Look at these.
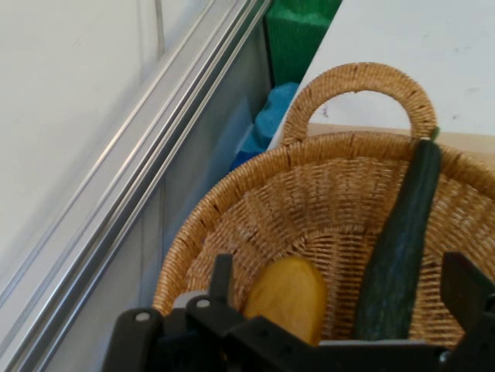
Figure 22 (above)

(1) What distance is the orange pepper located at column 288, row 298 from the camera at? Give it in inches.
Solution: 11.8 inches.
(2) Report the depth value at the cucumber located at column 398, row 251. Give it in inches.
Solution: 11.5 inches.
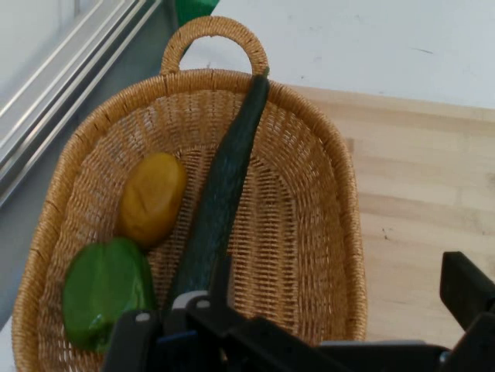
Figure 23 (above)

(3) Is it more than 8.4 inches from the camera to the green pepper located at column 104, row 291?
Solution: Yes.
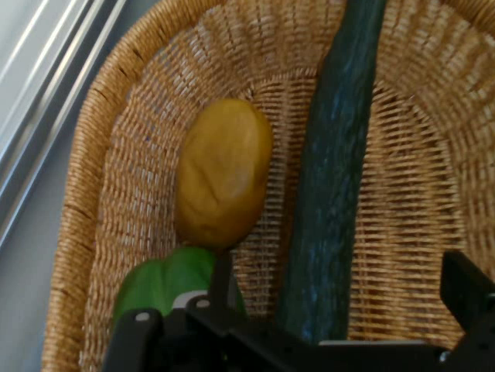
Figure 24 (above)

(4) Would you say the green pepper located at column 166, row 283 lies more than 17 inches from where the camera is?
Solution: No.
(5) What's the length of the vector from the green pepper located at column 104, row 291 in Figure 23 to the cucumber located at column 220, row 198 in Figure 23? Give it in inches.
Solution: 4.7 inches.
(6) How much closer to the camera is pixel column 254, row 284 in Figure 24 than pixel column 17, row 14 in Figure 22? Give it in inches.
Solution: 5.4 inches.
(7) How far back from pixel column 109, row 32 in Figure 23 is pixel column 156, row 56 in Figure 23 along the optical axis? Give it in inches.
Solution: 9.1 inches.
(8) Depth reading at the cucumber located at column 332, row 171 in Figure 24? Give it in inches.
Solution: 9.6 inches.
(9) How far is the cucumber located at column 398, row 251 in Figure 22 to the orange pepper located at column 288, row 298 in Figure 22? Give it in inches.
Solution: 3.0 inches.
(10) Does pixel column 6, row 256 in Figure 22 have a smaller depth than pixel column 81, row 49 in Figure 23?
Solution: Yes.
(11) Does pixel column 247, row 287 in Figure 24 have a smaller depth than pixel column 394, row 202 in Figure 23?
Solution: Yes.
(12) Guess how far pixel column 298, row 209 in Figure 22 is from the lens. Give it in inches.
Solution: 15.1 inches.
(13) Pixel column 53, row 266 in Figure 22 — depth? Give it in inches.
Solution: 17.6 inches.
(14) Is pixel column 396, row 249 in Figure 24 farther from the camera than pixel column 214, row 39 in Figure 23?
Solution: No.
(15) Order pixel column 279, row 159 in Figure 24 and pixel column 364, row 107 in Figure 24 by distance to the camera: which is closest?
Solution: Pixel column 364, row 107 in Figure 24.
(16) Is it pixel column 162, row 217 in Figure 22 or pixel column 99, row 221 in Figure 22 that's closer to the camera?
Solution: Pixel column 99, row 221 in Figure 22.
